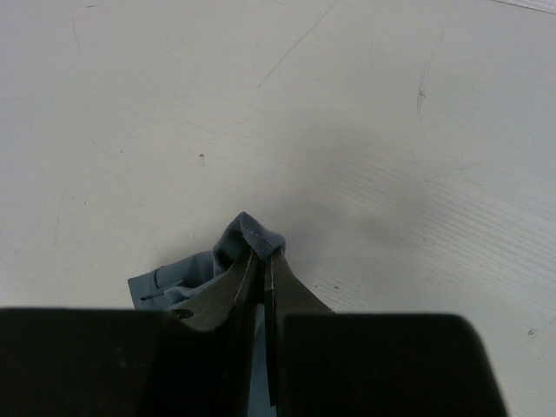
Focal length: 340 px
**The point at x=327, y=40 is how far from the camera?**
approximately 248 millimetres

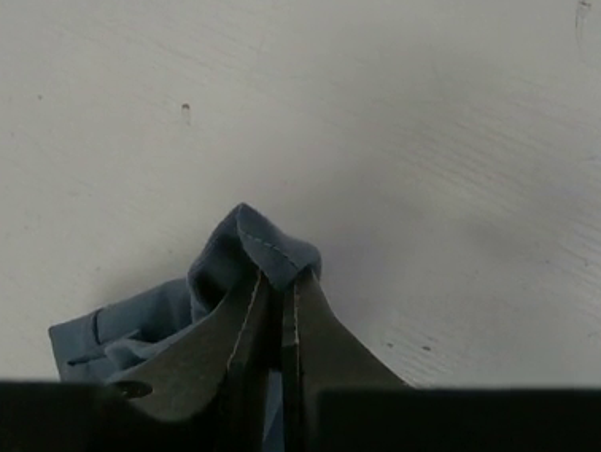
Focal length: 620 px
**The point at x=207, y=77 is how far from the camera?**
approximately 287 millimetres

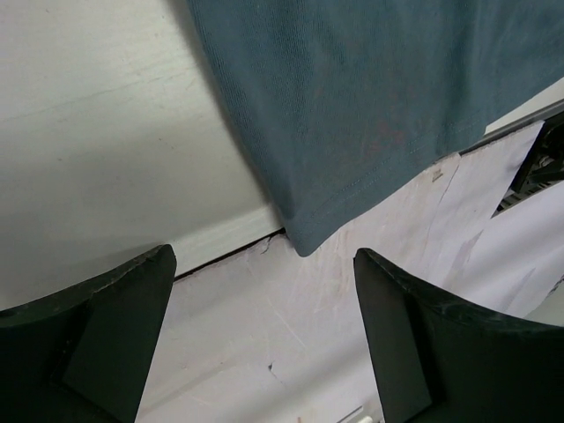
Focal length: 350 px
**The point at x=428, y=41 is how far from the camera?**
approximately 159 millimetres

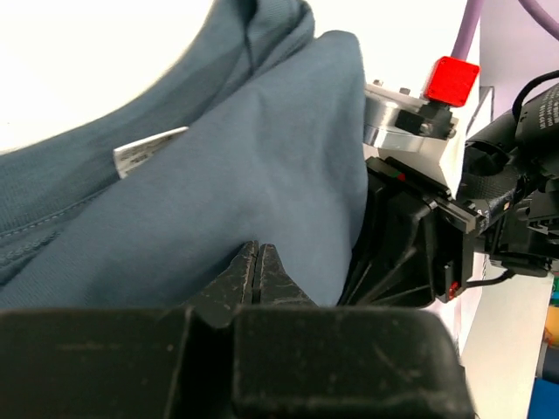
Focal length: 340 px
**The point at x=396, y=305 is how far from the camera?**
approximately 242 millimetres

